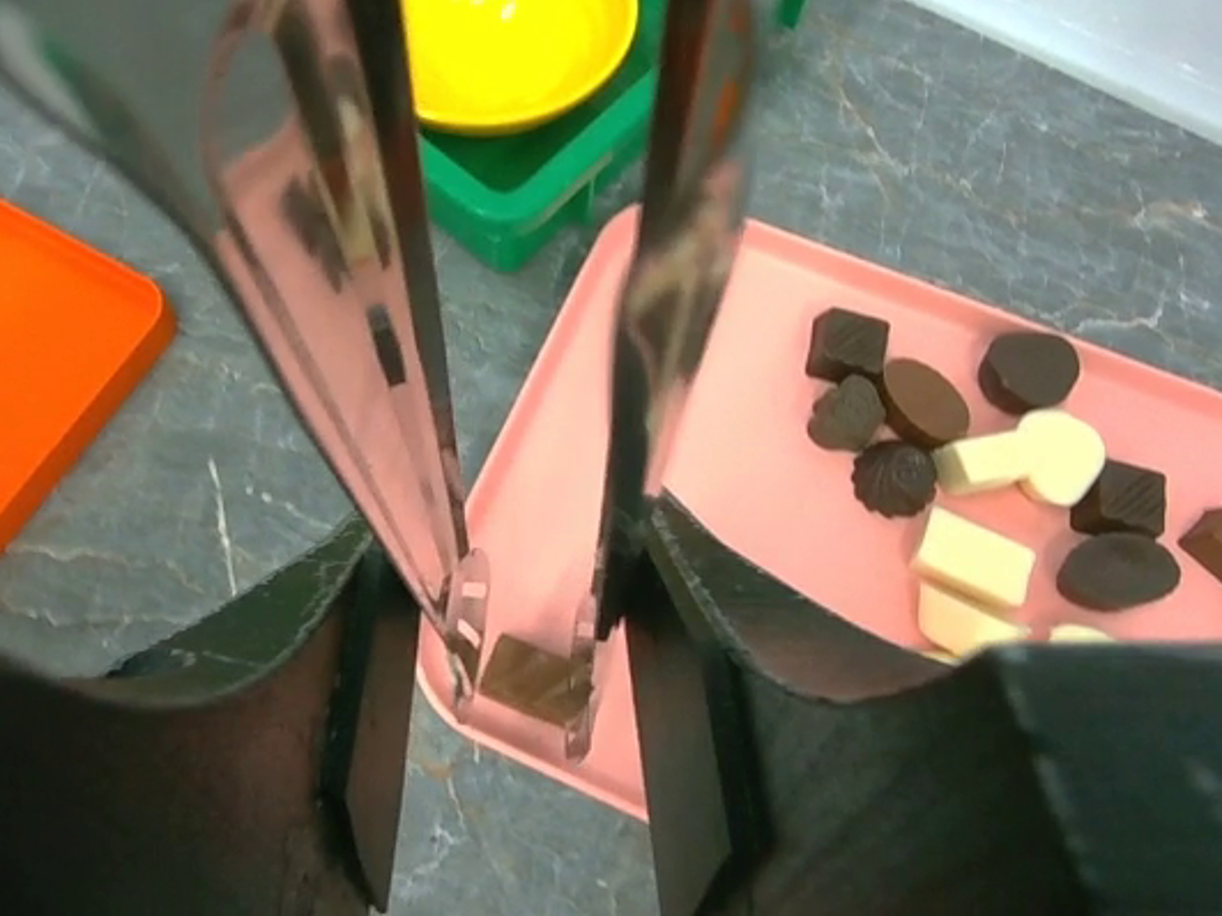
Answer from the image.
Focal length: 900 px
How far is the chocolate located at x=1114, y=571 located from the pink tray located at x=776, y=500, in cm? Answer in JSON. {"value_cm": 11.3}
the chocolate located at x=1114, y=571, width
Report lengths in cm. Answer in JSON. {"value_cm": 2.6}
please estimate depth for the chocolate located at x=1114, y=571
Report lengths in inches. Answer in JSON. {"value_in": 11.8}
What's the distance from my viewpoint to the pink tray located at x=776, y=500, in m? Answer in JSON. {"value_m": 0.324}
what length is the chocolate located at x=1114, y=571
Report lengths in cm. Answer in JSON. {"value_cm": 3.8}
